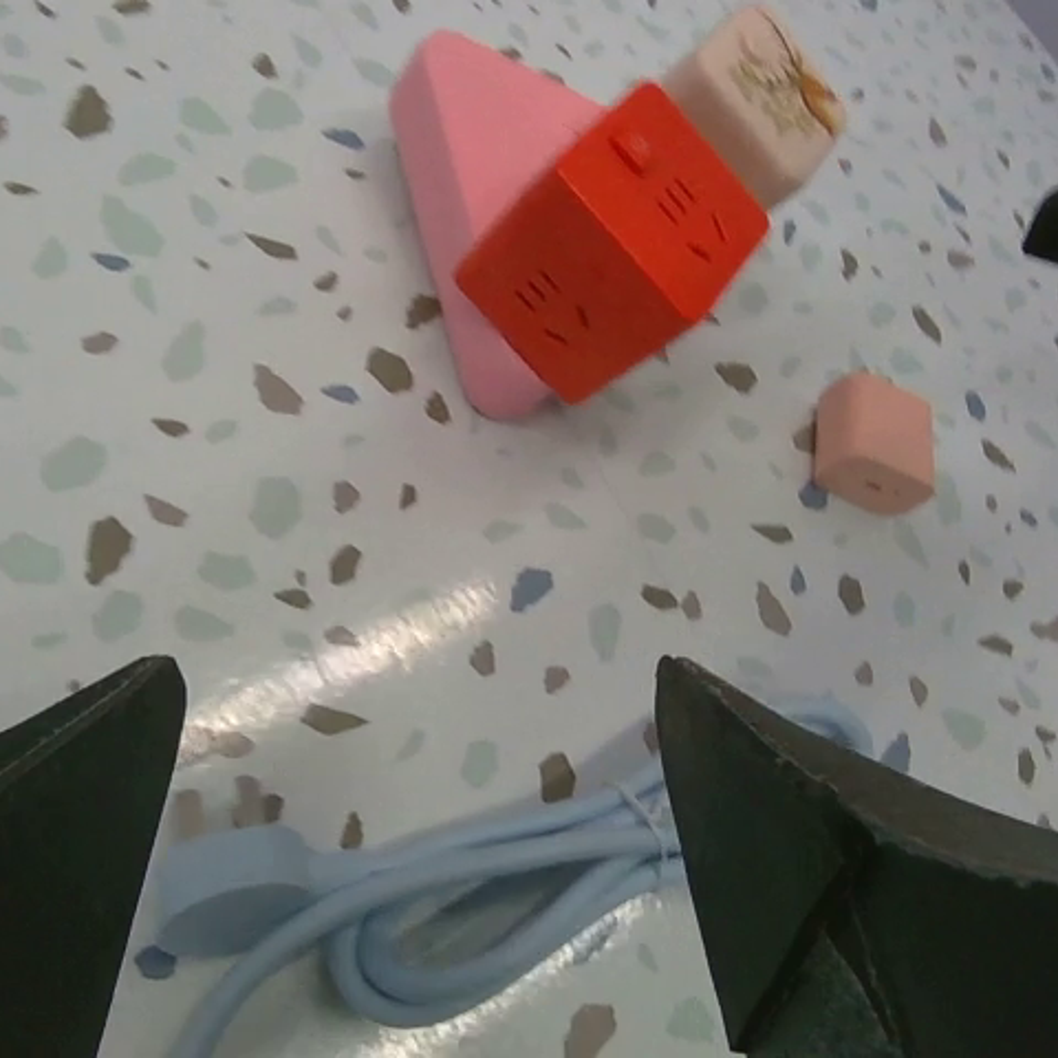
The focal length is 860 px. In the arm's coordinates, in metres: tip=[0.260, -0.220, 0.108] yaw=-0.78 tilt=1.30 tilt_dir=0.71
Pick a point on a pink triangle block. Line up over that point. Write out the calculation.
Pink triangle block: pixel (481, 122)
Spot straight below the gripper: (326, 776)
Error right in the image ≈ 0.032 m
Error up in the image ≈ 0.213 m
Image right, in the arm's axes = (cos(yaw), sin(yaw)) = (cos(-0.78), sin(-0.78)) = (0.711, -0.703)
Image up, in the arm's axes = (-sin(yaw), cos(yaw)) = (0.703, 0.711)
Move = error right × image right + error up × image up = 0.032 × (0.711, -0.703) + 0.213 × (0.703, 0.711) = (0.172, 0.129) m
New position = tip + move = (0.260, -0.220) + (0.172, 0.129) = (0.432, -0.091) m
Length of the move = √(0.172² + 0.129²) = 0.215 m
Lined up before moving (within 0.02 m)? 0.215 ≥ 0.02, so no
